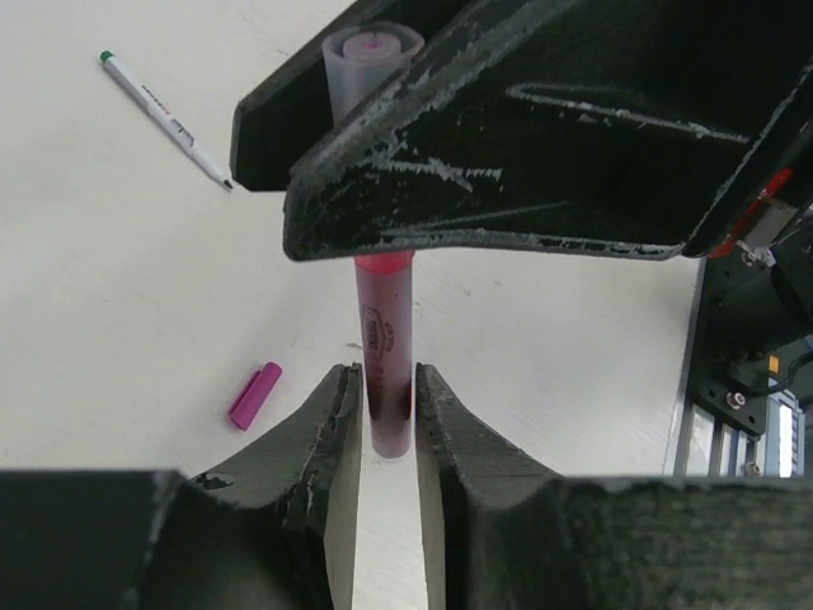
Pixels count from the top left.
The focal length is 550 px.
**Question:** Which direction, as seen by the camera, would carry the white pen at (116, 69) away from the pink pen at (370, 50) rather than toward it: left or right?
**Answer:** Left

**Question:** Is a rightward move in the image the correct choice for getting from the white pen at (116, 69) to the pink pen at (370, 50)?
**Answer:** Yes

